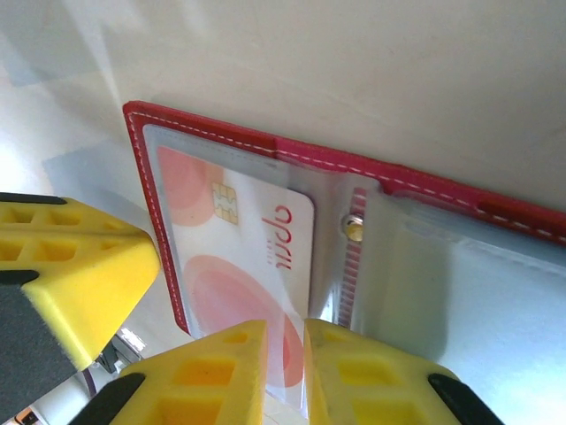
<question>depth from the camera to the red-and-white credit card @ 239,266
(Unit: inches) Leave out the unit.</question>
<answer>4.0</answer>
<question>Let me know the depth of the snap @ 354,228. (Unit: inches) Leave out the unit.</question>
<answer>2.9</answer>
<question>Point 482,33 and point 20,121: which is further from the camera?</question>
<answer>point 20,121</answer>
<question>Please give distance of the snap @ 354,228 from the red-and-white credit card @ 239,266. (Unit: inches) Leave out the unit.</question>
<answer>1.6</answer>
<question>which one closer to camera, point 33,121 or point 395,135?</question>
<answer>point 395,135</answer>
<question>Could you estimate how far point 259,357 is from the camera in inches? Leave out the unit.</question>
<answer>2.9</answer>
